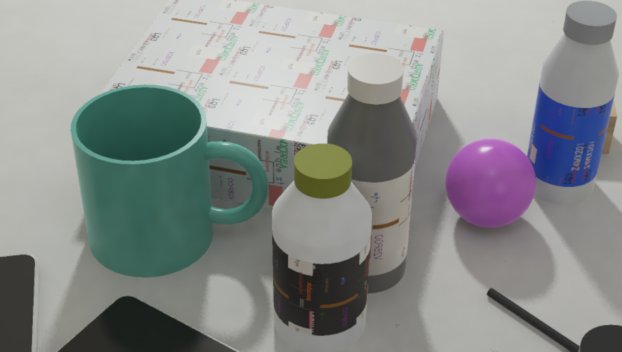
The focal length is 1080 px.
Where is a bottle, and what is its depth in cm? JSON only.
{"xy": [379, 159], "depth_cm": 58.8}
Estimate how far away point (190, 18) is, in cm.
78.3
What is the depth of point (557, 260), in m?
0.675
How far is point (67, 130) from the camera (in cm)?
77.5
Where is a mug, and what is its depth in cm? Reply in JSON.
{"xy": [154, 194], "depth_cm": 62.1}
